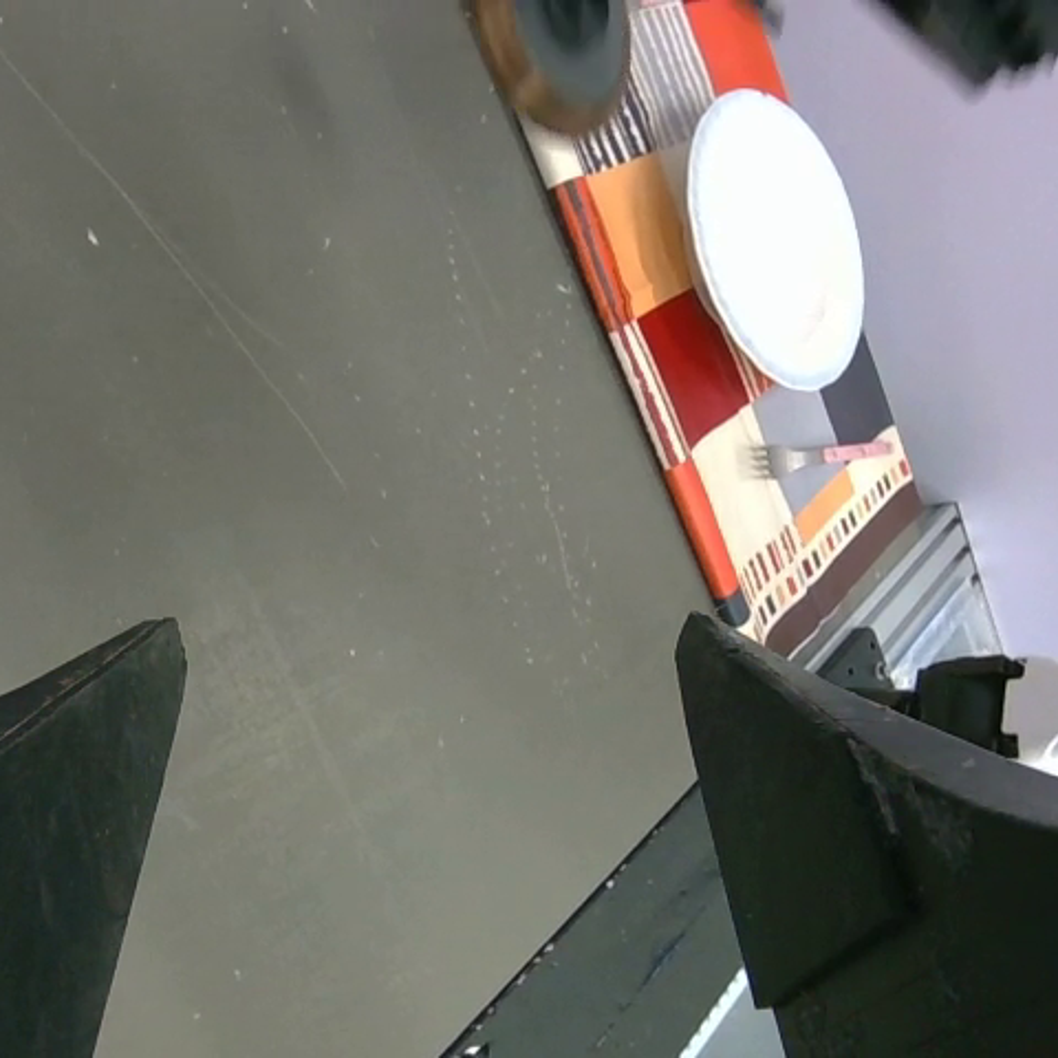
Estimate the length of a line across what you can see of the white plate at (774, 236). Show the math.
True size ~ 20.6 cm
Edges: (754, 90), (796, 389)
Size in the image = sqrt((796 - 754)**2 + (389 - 90)**2) = 302 px
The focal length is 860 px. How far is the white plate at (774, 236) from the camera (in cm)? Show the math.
Distance from the camera = focal length * true size / size in the image = 860 * 20.6 / 302 = 58.7 cm
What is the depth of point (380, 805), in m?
0.401
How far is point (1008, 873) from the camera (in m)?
0.064
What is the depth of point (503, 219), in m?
0.489
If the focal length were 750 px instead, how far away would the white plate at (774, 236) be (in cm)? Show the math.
Distance from the camera = focal length * true size / size in the image = 750 * 20.6 / 302 = 51.2 cm
